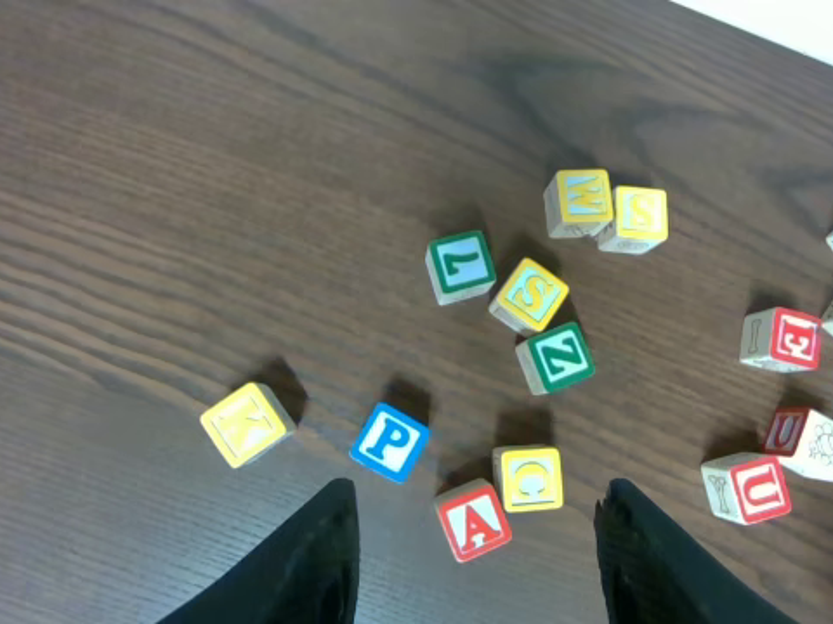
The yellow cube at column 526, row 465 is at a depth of 11.1 inches.
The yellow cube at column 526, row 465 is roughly 1.3 inches across.
